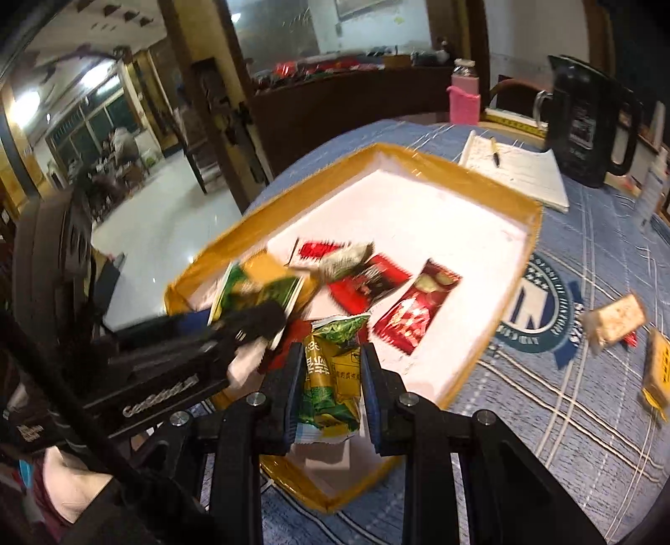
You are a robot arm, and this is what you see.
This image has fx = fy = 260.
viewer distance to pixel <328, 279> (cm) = 20.3
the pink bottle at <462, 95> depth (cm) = 43.4
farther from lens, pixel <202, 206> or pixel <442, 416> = pixel <202, 206>
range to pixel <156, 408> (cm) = 7.0
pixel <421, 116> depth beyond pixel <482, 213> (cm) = 34.0
